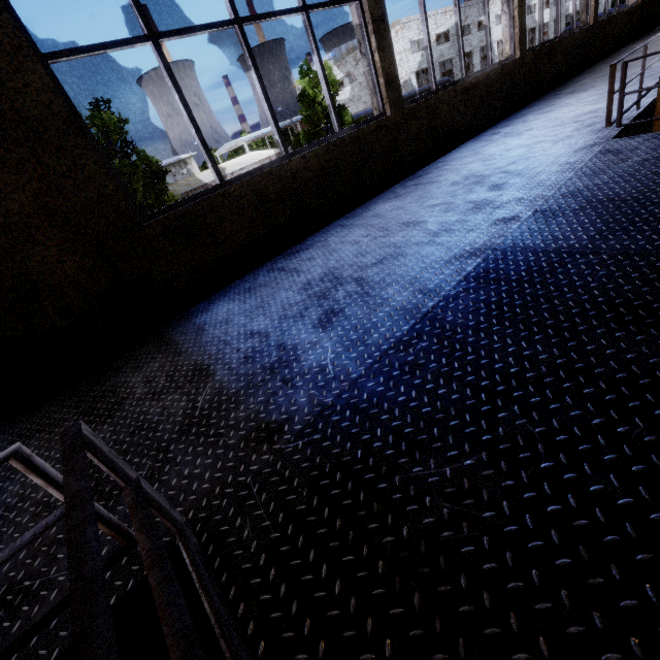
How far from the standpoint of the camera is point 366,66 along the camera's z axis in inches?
181

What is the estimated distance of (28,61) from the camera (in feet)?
8.03

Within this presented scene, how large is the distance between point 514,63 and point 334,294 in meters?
7.20

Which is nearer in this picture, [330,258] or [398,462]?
[398,462]

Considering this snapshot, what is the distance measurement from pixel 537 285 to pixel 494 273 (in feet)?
0.96

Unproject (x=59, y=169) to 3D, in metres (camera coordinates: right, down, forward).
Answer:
(-2.19, -1.30, 2.68)

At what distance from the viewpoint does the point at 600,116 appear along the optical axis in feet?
14.4

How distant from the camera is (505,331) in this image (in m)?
1.64

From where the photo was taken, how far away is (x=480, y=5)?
39.4 meters

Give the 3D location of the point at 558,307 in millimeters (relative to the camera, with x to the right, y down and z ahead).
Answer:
(1141, -111, 1648)

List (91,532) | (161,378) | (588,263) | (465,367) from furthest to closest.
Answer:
(161,378) > (588,263) > (465,367) > (91,532)

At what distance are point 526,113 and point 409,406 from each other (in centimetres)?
747

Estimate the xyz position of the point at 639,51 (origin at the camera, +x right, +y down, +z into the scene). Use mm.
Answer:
(7689, -6921, 8188)

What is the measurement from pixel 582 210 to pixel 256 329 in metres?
2.57

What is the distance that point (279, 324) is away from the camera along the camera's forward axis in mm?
2535

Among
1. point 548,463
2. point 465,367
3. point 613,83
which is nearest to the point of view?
point 548,463

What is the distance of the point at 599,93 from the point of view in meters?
5.62

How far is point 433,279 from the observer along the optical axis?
2299 mm

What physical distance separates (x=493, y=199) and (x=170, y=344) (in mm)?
3308

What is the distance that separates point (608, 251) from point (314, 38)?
3986mm

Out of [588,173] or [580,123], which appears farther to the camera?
[580,123]

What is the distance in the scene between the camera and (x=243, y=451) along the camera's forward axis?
1568 millimetres

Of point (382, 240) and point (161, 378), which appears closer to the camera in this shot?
point (161, 378)
